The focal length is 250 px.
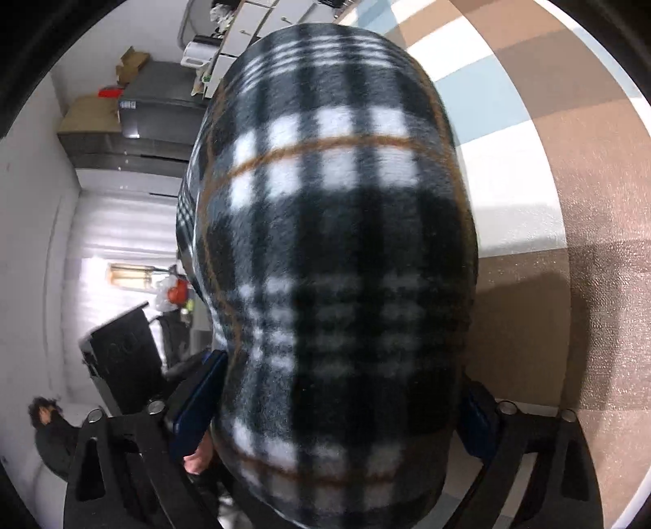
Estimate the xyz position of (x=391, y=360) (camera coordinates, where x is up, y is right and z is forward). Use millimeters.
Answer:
(-24, 17, 73)

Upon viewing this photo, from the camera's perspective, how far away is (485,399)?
0.256ft

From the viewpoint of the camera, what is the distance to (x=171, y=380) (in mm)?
224

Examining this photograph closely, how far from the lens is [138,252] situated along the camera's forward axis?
2.41 m

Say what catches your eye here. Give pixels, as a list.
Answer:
- garment (337, 252)

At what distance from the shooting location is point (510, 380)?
92 mm

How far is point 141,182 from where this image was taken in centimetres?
201.3

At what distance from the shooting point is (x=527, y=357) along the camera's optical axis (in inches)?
3.43

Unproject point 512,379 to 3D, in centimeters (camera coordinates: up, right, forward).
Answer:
(-4.7, 8.5, 9.1)

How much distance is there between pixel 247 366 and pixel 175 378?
221 mm

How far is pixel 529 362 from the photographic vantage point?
8.5 cm

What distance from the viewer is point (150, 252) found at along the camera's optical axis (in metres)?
2.49
